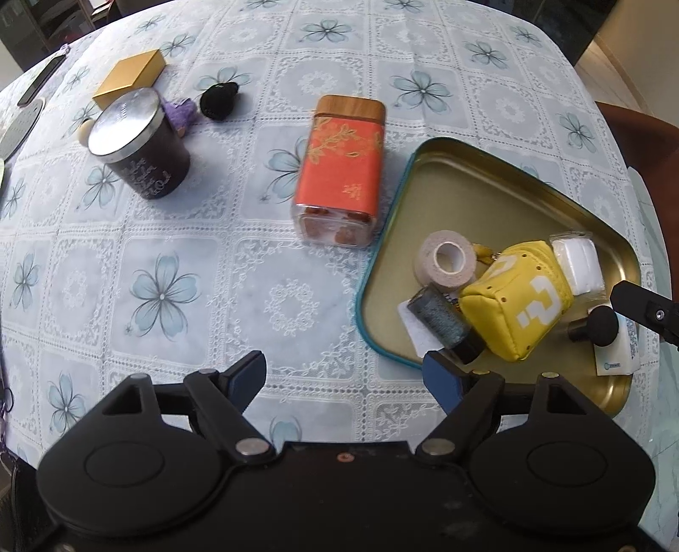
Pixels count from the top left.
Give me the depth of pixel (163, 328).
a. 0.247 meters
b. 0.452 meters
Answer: a. 0.247 meters
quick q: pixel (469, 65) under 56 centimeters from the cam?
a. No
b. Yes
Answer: b. Yes
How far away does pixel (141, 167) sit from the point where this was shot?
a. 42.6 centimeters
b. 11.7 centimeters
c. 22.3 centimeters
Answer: c. 22.3 centimeters
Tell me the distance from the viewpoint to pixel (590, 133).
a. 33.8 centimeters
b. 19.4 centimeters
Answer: a. 33.8 centimeters
